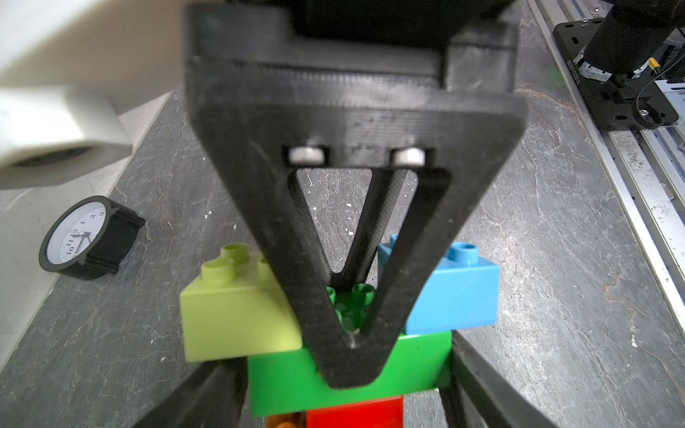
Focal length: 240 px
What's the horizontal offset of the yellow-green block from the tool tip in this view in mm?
left 28 millimetres
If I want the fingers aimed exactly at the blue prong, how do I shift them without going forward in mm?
right 34 millimetres, then up 32 millimetres
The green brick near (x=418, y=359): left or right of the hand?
right
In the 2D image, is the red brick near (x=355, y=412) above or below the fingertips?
below
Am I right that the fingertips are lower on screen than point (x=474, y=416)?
no
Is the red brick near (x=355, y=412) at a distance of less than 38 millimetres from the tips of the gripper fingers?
yes
